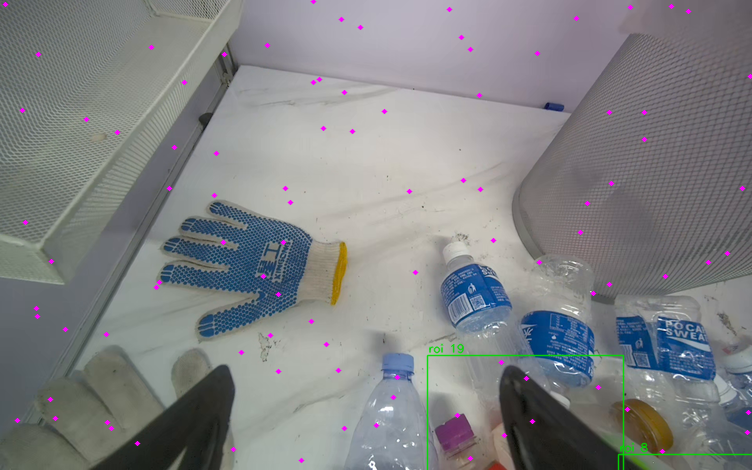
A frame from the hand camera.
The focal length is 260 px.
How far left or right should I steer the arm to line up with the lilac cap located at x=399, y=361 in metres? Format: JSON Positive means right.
{"right_m": 0.030}

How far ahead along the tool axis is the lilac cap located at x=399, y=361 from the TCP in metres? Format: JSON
{"answer_m": 0.109}

